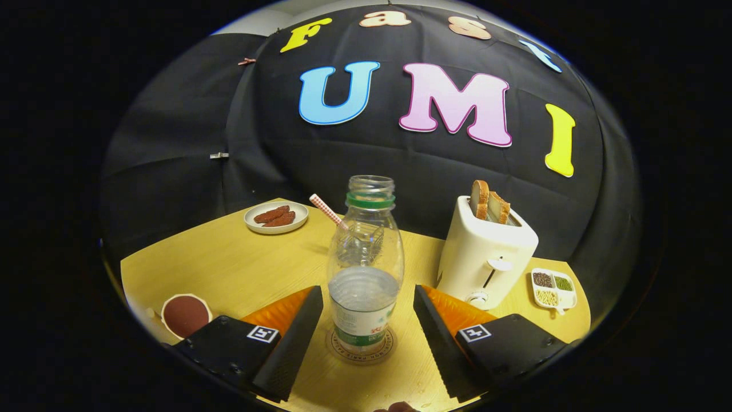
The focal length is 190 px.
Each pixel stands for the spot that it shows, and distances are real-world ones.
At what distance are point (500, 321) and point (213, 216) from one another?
47.15 inches

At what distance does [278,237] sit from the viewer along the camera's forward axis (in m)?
0.436

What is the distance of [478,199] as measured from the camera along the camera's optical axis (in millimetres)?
262

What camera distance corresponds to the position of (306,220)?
545 millimetres

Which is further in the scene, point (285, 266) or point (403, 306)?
point (285, 266)

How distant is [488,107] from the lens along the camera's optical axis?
382mm

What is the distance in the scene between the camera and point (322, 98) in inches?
21.24

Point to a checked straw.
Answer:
(328, 211)

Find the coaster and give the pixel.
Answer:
[361,358]

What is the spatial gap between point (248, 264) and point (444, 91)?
721 mm

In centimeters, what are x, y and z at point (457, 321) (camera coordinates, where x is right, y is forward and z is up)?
(5.1, 8.3, -7.2)

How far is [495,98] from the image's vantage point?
358 mm

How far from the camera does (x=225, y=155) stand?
0.737m

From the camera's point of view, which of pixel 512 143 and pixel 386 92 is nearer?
pixel 512 143

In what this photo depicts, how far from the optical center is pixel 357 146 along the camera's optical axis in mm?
564

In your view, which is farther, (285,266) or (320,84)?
(320,84)

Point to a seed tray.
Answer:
(554, 290)

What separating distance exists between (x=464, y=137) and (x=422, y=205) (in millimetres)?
272

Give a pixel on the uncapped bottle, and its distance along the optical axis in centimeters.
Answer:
(365, 269), 11.2 centimeters

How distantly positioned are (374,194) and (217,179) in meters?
1.080

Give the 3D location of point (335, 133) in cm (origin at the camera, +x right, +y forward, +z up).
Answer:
(-11.5, 57.4, 31.0)
